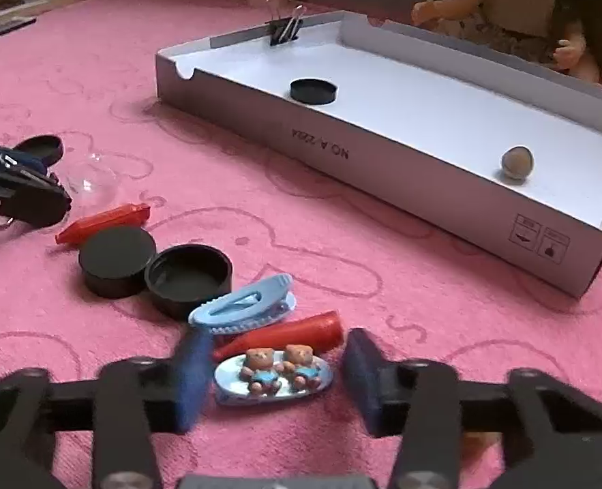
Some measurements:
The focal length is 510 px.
Query: From the camera's point of view, is the point at <262, 360> more than 20 centimeters away? Answer yes or no.
Result: no
Query: From the camera's point of view, is the point at <244, 68> more than 20 centimeters away? Answer yes or no.
Result: yes
Query: From the camera's point of view, is the point at <148, 298> more than 42 centimeters away? Answer yes or no.
Result: no
Query: From the camera's point of view, is the point at <448, 155> more than 21 centimeters away? Answer yes or no.
Result: yes
Query: From the camera's point of view, is the point at <81, 144> more than 50 centimeters away? Answer yes or no.
Result: no
Query: From the camera's point of view, is the point at <500, 276> more than 10 centimeters away? Answer yes or no.
Result: yes
Query: Let me know the depth of the point at <277, 210>.
Result: about 24.8 centimeters
